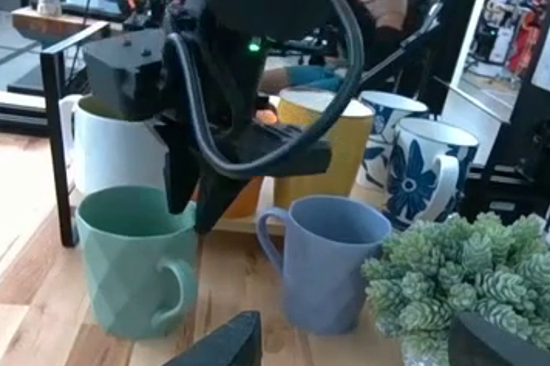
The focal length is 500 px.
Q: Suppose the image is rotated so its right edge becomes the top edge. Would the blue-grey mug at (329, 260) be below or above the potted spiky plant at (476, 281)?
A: Below
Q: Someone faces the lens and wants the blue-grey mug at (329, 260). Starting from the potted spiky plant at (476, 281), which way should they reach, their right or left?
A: Right
